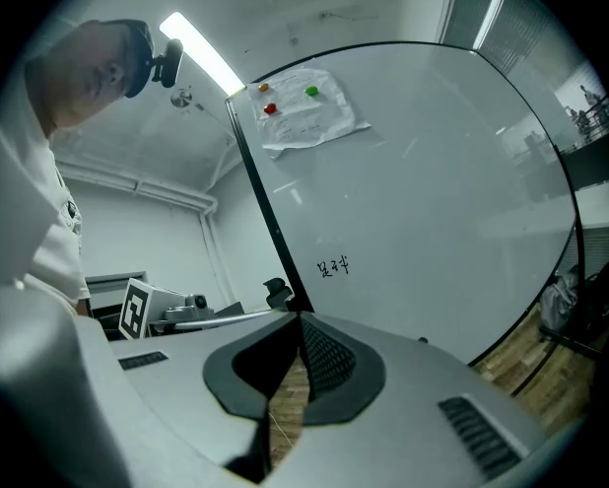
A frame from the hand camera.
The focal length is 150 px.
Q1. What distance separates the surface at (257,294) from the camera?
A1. Approximately 2.329 m

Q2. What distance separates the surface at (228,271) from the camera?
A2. Approximately 2.448 m

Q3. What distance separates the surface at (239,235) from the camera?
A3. Approximately 2.432 m

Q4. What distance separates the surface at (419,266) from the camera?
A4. Approximately 0.207 m

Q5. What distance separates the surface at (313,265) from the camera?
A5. Approximately 0.242 m

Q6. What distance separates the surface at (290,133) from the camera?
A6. Approximately 0.255 m

